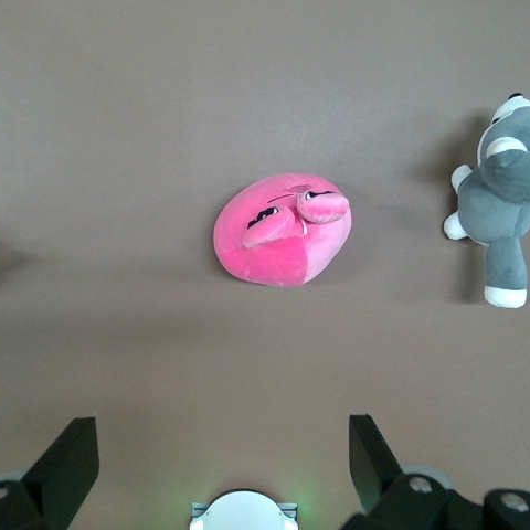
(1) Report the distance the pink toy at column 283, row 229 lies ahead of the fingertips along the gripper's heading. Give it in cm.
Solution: The approach-axis offset between the TCP and the pink toy at column 283, row 229 is 33.8 cm.
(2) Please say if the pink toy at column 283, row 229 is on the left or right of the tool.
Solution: From the hand's current position, the pink toy at column 283, row 229 is to the right.
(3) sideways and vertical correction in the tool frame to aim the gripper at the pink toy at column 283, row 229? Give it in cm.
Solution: The in-plane displacement from the gripper axis to the pink toy at column 283, row 229 amounts to 5.0 cm right and 6.4 cm up.
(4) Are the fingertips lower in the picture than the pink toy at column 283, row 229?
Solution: Yes.
